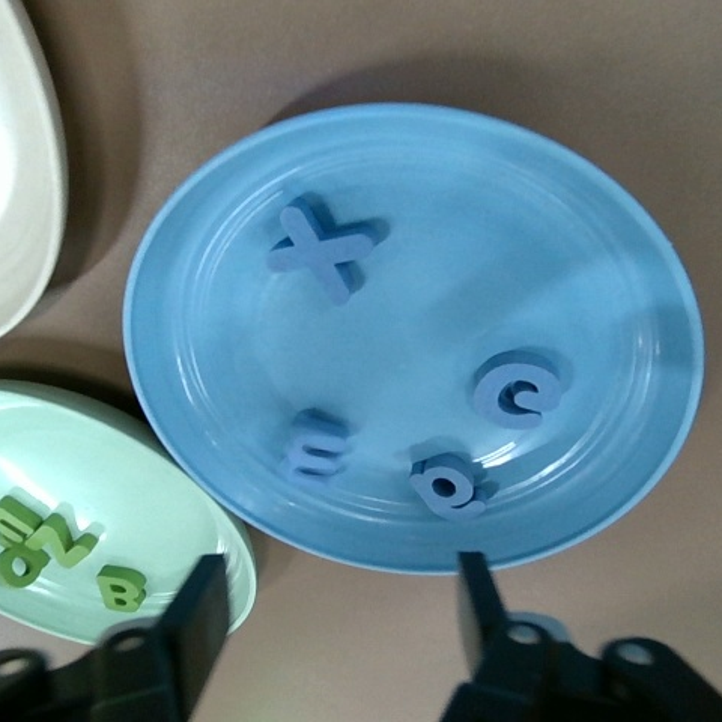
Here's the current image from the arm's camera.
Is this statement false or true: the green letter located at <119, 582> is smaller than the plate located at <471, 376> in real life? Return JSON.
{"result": "true"}
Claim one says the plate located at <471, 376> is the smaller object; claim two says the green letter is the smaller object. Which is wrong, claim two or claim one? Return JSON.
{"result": "claim one"}
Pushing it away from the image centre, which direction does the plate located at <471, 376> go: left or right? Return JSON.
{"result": "right"}
